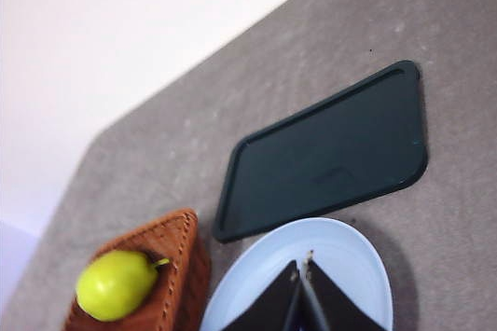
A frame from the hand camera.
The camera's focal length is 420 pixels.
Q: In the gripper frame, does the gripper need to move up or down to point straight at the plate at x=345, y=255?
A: down
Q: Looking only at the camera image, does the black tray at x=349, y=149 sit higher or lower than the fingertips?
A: higher
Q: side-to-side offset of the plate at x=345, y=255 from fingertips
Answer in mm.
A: right 36 mm
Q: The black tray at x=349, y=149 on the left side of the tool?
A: no
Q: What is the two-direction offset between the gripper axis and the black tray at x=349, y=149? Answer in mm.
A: right 48 mm; down 45 mm
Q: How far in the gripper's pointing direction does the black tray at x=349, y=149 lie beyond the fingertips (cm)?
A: about 31 cm
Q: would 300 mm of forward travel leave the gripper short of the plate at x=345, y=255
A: no
